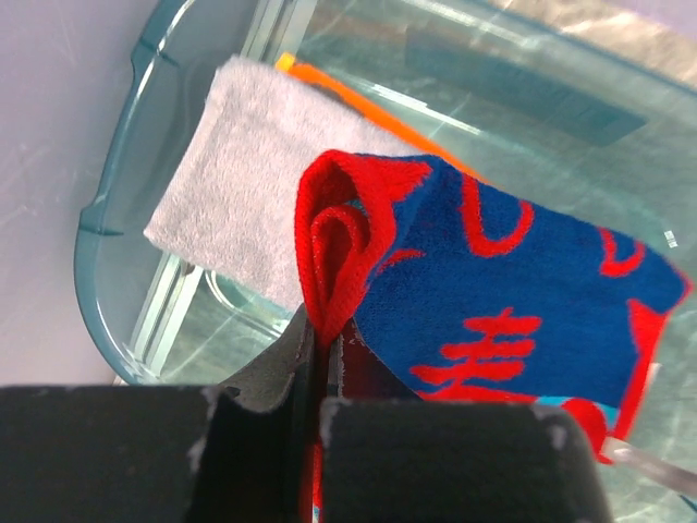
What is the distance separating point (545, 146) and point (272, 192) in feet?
0.58

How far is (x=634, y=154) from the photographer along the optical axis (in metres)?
0.27

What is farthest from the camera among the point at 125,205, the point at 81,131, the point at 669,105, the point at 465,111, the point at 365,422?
the point at 465,111

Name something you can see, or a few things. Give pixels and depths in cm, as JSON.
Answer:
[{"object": "orange towel", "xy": [359, 104], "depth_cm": 27.2}]

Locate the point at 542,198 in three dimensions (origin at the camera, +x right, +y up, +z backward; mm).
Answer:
(128, 43, -276)

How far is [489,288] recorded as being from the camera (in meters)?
0.18

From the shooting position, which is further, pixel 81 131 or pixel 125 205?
pixel 125 205

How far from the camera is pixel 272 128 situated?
0.25 metres

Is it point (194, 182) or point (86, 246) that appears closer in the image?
point (86, 246)

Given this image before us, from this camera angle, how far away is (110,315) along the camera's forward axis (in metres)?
0.24

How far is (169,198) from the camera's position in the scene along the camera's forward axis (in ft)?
0.81

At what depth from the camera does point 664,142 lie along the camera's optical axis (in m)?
0.26

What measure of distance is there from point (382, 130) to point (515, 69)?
7.8cm

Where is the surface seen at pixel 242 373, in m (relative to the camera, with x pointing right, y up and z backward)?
(-0.021, -0.022, -0.087)

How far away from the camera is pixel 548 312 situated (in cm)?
19.1

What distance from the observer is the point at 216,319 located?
31.5 cm

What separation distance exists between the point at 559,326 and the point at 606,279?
29 mm

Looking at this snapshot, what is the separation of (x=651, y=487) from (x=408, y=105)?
31.0 centimetres
